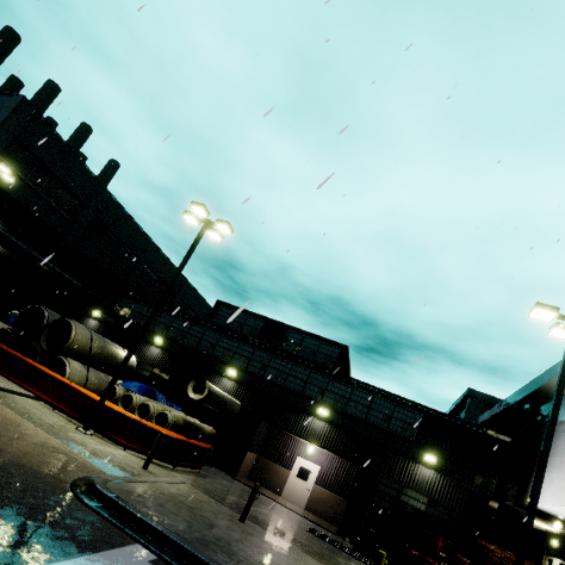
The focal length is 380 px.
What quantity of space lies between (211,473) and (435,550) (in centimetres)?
1123

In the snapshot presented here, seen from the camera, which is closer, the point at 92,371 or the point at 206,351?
the point at 92,371

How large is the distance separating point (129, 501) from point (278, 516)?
948 centimetres

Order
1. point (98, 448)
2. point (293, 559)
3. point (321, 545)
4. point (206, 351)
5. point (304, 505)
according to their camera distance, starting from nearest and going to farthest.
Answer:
point (293, 559)
point (98, 448)
point (321, 545)
point (304, 505)
point (206, 351)

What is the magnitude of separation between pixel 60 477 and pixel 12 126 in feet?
82.7

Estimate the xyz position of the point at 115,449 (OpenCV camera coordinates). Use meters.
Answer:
(-6.13, 6.18, 13.22)

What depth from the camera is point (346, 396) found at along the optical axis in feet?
70.3

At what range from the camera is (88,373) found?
61.9 feet

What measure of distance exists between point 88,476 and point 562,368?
13.8 m

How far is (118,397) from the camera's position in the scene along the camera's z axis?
1800 cm

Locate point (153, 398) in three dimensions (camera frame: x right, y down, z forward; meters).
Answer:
(-7.04, 6.42, 19.96)

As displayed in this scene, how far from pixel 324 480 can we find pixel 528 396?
38.2 feet

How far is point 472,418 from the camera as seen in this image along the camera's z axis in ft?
123

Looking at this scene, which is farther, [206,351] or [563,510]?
[206,351]

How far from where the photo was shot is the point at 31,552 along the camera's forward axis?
5.03 meters

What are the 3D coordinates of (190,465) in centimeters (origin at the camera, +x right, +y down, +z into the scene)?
(-406, 808, 1584)

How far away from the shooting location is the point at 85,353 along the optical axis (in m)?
19.3

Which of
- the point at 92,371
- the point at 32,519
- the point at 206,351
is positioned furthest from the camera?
the point at 206,351

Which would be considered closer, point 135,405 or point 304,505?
point 135,405

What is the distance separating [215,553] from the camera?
24.6 feet

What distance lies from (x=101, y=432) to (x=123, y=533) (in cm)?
796

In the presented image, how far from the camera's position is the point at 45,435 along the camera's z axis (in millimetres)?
11258

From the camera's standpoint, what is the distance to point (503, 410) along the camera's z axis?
22.4 m
